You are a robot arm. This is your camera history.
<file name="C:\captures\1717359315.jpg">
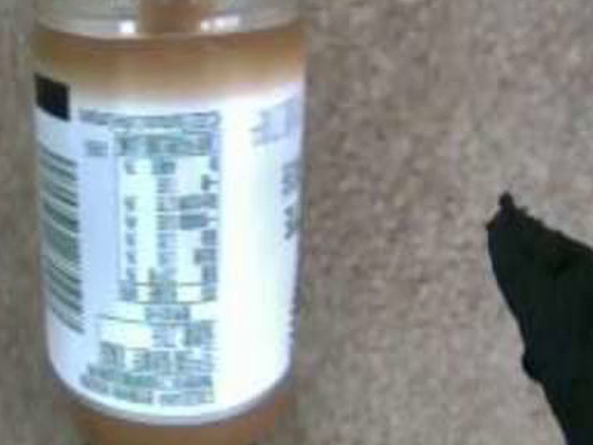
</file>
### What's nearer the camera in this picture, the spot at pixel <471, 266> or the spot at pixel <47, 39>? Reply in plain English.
From the camera's viewpoint, the closer of the spot at pixel <471, 266> and the spot at pixel <47, 39> is the spot at pixel <47, 39>.

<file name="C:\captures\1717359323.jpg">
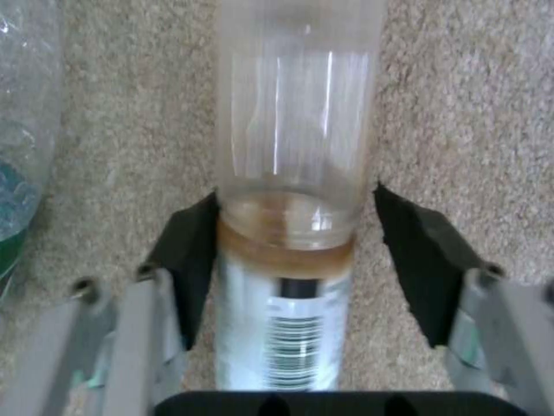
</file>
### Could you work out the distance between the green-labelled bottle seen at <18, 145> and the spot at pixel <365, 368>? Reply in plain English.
From the green-labelled bottle seen at <18, 145> to the spot at pixel <365, 368> it is 0.181m.

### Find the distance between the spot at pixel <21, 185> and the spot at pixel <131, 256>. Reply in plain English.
A straight line from the spot at pixel <21, 185> to the spot at pixel <131, 256> would be 0.049m long.

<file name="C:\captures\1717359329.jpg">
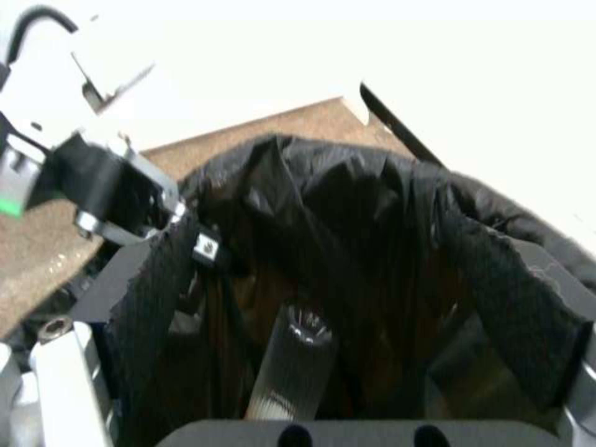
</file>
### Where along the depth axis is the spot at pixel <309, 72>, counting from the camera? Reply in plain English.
Seen from the camera, the spot at pixel <309, 72> lies at a depth of 1.014m.

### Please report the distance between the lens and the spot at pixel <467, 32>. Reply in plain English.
Relative to the camera, the spot at pixel <467, 32> sits at a depth of 0.983m.

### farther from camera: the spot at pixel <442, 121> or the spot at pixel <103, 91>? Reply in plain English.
Comparing the spot at pixel <103, 91> and the spot at pixel <442, 121>, the more distant object is the spot at pixel <442, 121>.

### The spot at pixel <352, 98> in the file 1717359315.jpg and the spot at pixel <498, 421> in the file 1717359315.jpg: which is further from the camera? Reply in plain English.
Of the pair the spot at pixel <352, 98> in the file 1717359315.jpg and the spot at pixel <498, 421> in the file 1717359315.jpg, the one farther out is the spot at pixel <498, 421> in the file 1717359315.jpg.

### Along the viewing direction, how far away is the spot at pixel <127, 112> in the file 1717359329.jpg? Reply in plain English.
The spot at pixel <127, 112> in the file 1717359329.jpg appears at a camera distance of 0.657m.

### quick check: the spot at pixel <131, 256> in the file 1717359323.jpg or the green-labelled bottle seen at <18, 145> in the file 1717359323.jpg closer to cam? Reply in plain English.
Looking at the spot at pixel <131, 256> in the file 1717359323.jpg and the green-labelled bottle seen at <18, 145> in the file 1717359323.jpg, what sits nearer the lens is the green-labelled bottle seen at <18, 145> in the file 1717359323.jpg.

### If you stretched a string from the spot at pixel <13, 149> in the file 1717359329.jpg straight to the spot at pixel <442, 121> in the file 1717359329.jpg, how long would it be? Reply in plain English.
Going straight from the spot at pixel <13, 149> in the file 1717359329.jpg to the spot at pixel <442, 121> in the file 1717359329.jpg covers 1.198m.

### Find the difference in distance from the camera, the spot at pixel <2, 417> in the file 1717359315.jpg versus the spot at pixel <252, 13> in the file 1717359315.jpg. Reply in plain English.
The spot at pixel <2, 417> in the file 1717359315.jpg is farther from the camera than the spot at pixel <252, 13> in the file 1717359315.jpg by 0.061m.

